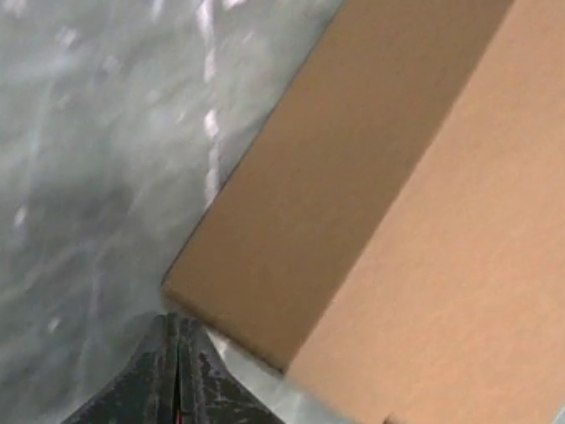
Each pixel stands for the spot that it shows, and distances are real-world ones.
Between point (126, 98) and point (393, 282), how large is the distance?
0.069 m

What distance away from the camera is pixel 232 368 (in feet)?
0.575

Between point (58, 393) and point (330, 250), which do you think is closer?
point (330, 250)

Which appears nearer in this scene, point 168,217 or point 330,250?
point 330,250

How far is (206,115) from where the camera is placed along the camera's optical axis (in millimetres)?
156

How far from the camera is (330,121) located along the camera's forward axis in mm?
148

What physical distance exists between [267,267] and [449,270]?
3.7 centimetres

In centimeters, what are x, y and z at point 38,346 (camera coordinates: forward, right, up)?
(14.1, -5.6, -3.1)

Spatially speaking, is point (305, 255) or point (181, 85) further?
point (181, 85)

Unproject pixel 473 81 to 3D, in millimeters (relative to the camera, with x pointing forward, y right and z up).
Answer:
(130, 35, 24)

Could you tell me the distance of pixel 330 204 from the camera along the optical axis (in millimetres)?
134

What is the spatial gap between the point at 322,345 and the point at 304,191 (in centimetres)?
3.5

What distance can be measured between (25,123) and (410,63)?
0.265ft

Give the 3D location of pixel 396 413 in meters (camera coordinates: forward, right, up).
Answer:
(0.137, 0.024, -0.042)

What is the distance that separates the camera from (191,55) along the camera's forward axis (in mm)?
150

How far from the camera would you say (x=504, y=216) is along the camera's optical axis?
0.474ft

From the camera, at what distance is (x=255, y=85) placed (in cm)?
16.2

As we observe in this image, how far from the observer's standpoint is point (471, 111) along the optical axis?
131 millimetres

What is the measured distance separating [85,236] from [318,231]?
53 mm

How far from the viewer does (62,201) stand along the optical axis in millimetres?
138

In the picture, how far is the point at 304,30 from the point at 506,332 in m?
0.087
